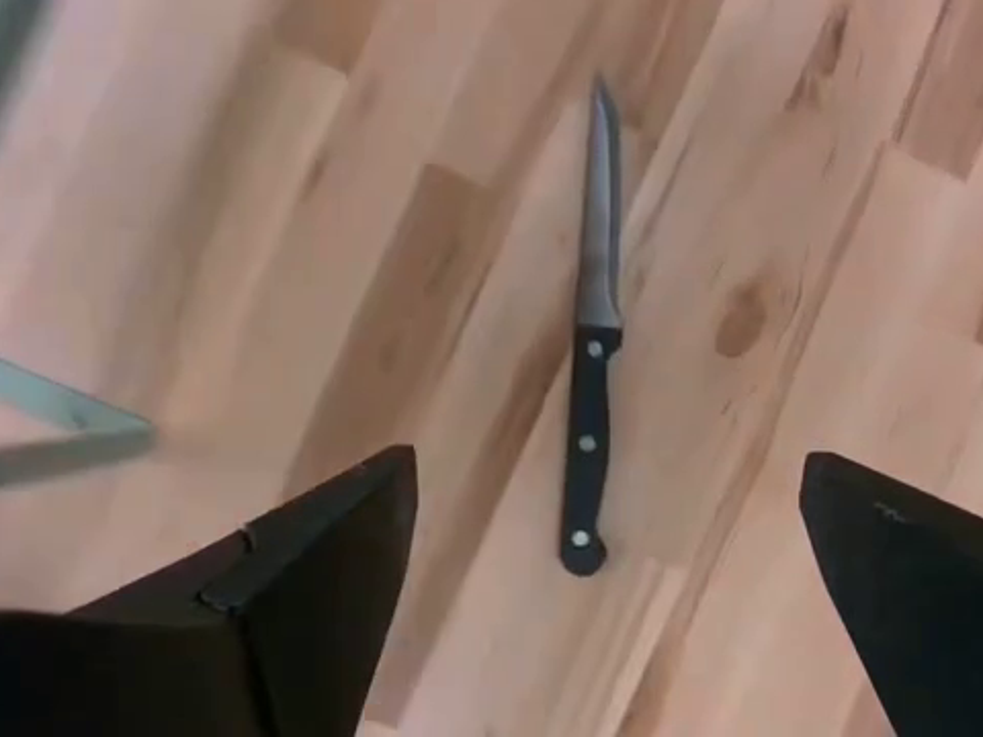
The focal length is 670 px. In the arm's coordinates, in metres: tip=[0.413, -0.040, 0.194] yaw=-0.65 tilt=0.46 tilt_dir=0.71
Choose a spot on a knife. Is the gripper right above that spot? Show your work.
Knife: at (588, 400)
Going straight down, the gripper lands at: (533, 461)
Gap right in the image ≈ 0.022 m
Gap up in the image ≈ 0.026 m
Image right, in the arm's axes = (cos(yaw), sin(yaw)) = (cos(-0.65), sin(-0.65)) = (0.796, -0.605)
Image up, in the arm's axes = (-sin(yaw), cos(yaw)) = (0.605, 0.796)
Move = gap right × image right + gap up × image up = 0.022 × (0.796, -0.605) + 0.026 × (0.605, 0.796) = (0.033, 0.007) m
Goal = tip + move = (0.413, -0.040) + (0.033, 0.007) = (0.446, -0.033) m
Distance to move = √(0.033² + 0.007²) = 0.034 m
Lined up (within 0.02 m)? 0.034 ≥ 0.02, so no
